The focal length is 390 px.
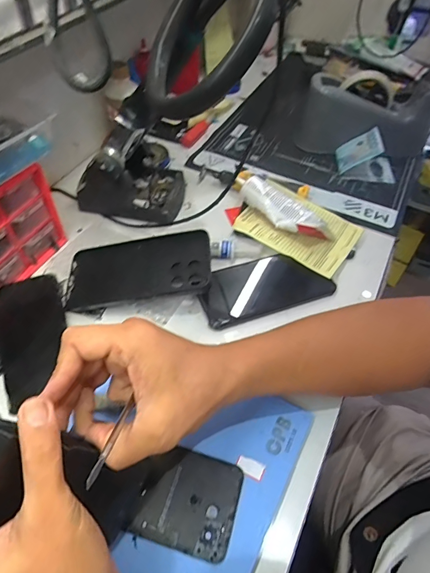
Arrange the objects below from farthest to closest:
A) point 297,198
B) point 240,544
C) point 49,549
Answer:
point 297,198 > point 240,544 > point 49,549

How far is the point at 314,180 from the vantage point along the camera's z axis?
0.633m

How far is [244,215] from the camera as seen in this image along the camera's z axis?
0.541 meters

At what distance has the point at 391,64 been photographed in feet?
2.934

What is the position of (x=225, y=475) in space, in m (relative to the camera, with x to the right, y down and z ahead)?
(0.009, 0.165, 0.342)

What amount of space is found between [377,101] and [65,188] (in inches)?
20.39

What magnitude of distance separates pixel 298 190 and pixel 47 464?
46.7cm

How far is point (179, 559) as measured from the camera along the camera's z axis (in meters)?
0.304

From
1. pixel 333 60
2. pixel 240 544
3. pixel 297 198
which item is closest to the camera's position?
pixel 240 544

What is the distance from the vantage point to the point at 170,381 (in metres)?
0.267

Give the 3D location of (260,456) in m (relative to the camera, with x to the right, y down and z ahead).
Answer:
(0.042, 0.154, 0.355)

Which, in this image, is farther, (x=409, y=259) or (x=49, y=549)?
(x=409, y=259)

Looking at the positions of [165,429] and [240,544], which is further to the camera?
[240,544]

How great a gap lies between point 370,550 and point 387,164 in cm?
55.8

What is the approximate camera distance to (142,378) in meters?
0.266

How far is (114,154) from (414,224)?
4.234ft

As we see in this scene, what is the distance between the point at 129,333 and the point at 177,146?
1.536 feet

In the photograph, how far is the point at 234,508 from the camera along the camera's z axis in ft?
1.062

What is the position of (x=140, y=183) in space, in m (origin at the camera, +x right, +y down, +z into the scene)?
(-0.110, -0.153, 0.580)

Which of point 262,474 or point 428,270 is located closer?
point 262,474

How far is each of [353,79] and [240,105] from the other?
0.221 m

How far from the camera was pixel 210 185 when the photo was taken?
596mm

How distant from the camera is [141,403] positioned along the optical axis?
0.861 feet
